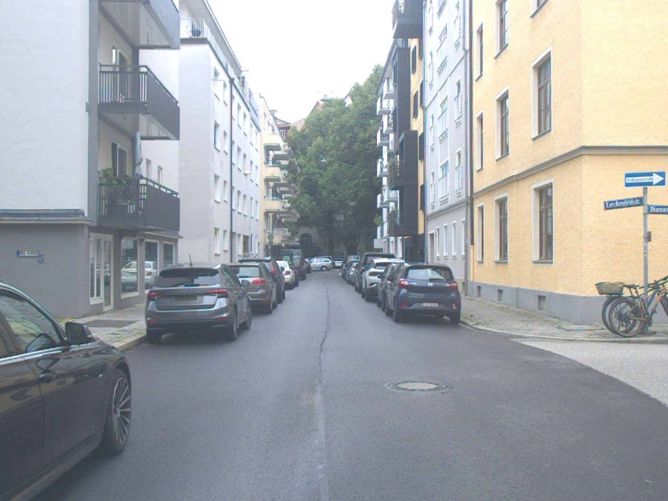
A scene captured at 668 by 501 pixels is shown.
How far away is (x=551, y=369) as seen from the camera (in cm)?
1023

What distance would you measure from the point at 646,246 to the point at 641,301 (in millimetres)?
2852

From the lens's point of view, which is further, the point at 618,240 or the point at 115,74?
the point at 115,74

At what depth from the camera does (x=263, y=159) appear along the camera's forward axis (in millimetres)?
67589

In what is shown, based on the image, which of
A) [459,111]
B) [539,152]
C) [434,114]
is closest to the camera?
[539,152]

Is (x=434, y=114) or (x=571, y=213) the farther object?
(x=434, y=114)

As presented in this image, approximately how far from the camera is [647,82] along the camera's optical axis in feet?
59.1

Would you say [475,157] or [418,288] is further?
[475,157]

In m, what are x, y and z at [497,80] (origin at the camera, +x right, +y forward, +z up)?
(5.61, 26.61, 5.57)

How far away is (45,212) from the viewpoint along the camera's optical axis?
18998 mm

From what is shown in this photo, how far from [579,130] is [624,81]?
1.43 meters

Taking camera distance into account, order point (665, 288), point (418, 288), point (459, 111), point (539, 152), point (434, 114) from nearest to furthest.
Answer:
point (665, 288)
point (418, 288)
point (539, 152)
point (459, 111)
point (434, 114)

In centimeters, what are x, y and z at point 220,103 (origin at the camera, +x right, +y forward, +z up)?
(-654, 4455, 803)

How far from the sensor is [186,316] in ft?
47.3

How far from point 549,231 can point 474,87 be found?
1079cm

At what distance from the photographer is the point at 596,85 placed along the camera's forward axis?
59.1ft

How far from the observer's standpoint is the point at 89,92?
1967 cm

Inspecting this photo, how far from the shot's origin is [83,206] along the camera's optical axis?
19.2 m

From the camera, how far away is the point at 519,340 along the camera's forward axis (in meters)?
14.7

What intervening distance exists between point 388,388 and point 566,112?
1243 cm

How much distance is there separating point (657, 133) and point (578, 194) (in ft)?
7.19

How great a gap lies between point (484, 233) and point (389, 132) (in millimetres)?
33271

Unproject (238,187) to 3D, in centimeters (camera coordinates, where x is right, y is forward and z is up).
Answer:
(-643, 5246, 405)
